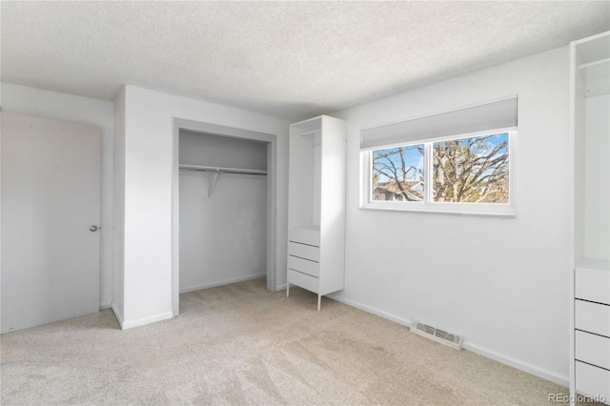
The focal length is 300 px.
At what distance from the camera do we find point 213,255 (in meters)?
4.45

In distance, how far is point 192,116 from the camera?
3457 millimetres

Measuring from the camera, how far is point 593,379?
5.67 feet

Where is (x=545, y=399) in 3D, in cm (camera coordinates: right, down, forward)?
(159, 130, 200)

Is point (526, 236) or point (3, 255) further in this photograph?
point (3, 255)

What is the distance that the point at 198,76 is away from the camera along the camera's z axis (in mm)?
2787

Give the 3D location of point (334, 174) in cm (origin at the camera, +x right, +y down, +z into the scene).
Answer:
(35, -34, 363)

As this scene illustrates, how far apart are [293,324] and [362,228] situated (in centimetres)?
133

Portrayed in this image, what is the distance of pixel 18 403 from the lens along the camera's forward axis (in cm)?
190

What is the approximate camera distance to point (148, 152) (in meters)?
3.17

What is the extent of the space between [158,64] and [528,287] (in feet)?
11.3

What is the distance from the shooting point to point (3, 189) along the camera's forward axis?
2898 millimetres

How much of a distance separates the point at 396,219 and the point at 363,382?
164 cm

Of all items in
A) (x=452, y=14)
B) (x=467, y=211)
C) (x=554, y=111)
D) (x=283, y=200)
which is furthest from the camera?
(x=283, y=200)

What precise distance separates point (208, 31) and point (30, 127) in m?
2.36

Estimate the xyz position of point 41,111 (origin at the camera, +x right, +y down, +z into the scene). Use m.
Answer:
(-2.77, -0.96, 3.19)

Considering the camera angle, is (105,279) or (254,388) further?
(105,279)

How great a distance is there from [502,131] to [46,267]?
452 centimetres

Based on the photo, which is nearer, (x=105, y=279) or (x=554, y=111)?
(x=554, y=111)

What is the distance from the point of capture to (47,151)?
3113 millimetres

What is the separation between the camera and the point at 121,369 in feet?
7.50

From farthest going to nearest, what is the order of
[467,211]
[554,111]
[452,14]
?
[467,211] → [554,111] → [452,14]

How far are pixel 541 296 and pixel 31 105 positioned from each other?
498 centimetres
